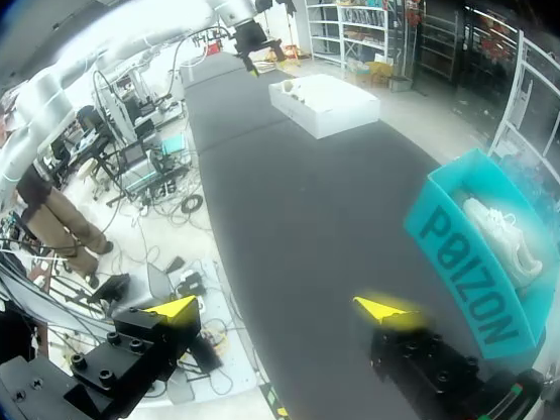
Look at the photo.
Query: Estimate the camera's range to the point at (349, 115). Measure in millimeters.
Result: It's about 652 mm away.
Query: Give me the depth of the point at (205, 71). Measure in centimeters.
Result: 180.0 cm.
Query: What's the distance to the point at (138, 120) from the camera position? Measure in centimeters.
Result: It's about 253.7 cm away.
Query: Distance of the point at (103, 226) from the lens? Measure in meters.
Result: Roughly 1.706 m.
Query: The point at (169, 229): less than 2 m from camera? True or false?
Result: true
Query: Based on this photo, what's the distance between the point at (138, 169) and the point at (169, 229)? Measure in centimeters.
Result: That's roughly 72.9 cm.
